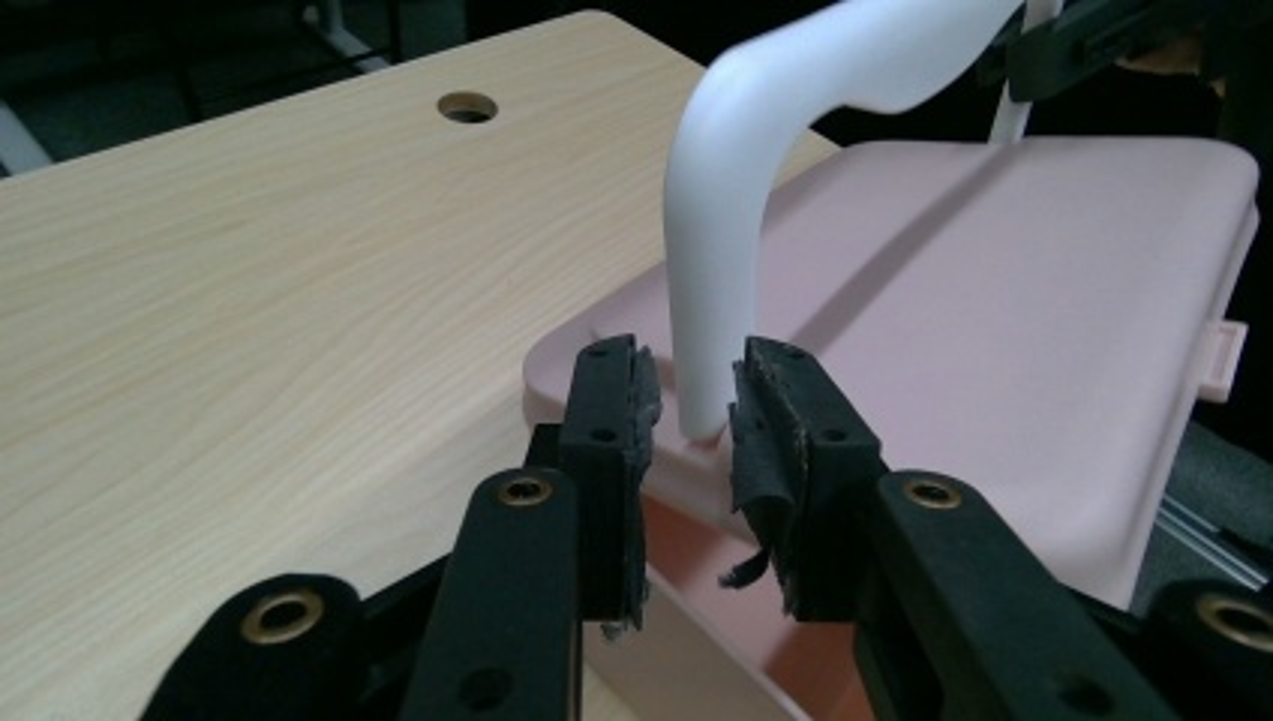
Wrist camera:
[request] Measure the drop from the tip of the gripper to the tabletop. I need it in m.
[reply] Approximately 0.214 m
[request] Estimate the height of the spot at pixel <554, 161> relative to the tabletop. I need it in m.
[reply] Approximately 0.000 m
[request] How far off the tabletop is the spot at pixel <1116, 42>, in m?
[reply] Approximately 0.235 m
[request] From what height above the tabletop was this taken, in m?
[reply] Approximately 0.302 m
